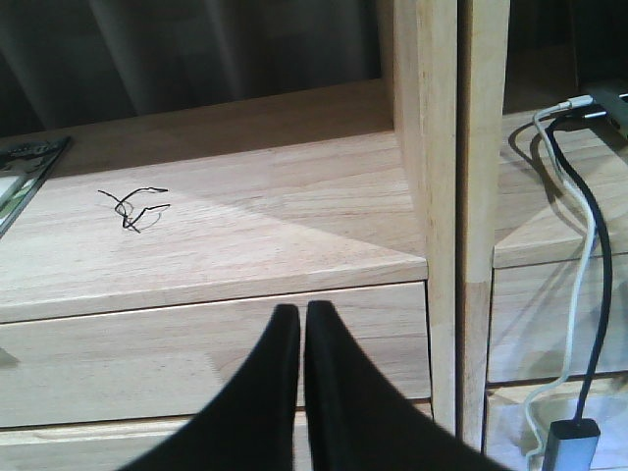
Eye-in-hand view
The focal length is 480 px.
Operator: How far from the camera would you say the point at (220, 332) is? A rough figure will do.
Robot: ~36 centimeters
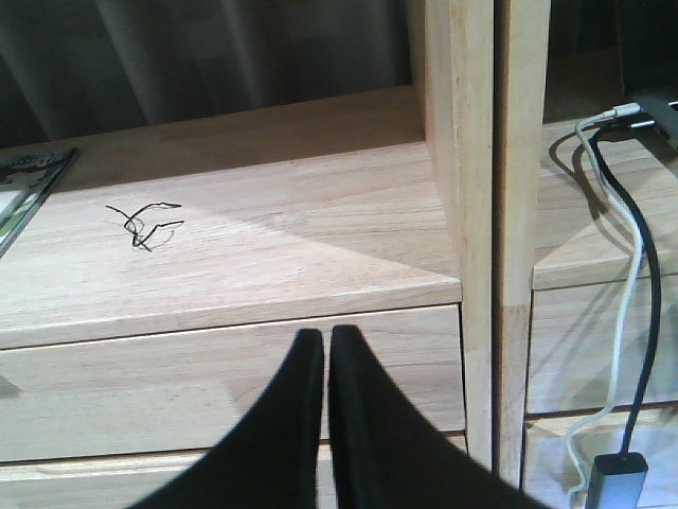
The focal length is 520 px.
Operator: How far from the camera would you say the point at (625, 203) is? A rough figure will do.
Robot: ~32 centimeters
